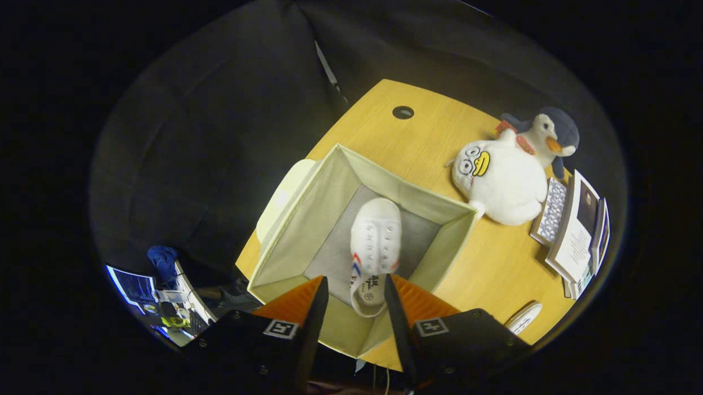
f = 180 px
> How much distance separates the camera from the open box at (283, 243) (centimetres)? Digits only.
23.7
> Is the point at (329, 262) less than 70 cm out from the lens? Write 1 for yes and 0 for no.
1
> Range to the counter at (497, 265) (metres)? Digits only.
0.253
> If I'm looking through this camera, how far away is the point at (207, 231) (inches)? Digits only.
27.5
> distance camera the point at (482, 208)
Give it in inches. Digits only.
9.2
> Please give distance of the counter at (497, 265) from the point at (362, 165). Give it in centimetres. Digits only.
34.0
